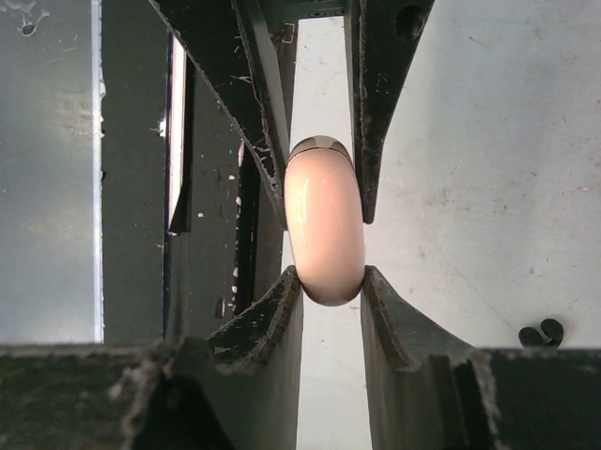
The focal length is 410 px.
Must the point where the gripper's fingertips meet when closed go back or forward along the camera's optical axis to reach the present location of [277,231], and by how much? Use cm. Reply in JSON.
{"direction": "forward", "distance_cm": 14.9}

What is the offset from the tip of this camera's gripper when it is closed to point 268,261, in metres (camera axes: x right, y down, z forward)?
(-0.035, 0.009, 0.155)

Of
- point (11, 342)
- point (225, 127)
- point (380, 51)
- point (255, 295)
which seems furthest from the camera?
point (11, 342)

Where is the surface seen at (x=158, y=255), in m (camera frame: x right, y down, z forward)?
(-0.109, 0.024, 0.323)

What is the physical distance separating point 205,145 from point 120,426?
0.28 m

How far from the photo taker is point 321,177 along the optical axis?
118mm

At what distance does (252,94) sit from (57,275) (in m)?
0.33

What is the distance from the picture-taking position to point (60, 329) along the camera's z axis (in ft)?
1.21

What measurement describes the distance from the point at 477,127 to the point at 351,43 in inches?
6.73

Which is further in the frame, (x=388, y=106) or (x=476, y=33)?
(x=476, y=33)

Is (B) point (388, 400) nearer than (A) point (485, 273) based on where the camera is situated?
Yes

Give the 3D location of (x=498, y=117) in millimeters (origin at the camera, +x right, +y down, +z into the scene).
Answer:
(121, -66, 237)

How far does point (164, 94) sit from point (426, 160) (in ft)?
0.63

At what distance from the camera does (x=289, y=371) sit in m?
0.10

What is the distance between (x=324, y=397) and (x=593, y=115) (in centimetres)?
25.9

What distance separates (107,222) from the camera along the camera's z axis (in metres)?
0.33

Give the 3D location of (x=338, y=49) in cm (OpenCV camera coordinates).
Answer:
(2.5, -11.5, 26.3)

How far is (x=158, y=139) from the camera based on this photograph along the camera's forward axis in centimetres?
30.9

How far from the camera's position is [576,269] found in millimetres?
234

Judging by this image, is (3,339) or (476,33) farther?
(3,339)

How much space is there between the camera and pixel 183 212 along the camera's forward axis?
315mm

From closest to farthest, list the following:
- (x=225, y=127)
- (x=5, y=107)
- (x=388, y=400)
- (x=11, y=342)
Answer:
(x=388, y=400) → (x=225, y=127) → (x=5, y=107) → (x=11, y=342)

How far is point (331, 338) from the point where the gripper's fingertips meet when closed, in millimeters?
158

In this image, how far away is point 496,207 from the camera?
0.24 m

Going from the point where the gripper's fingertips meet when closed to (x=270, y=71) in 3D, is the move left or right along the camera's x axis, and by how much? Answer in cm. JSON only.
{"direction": "left", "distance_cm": 2.0}

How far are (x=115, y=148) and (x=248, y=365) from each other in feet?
0.99

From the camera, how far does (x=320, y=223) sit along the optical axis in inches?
4.65
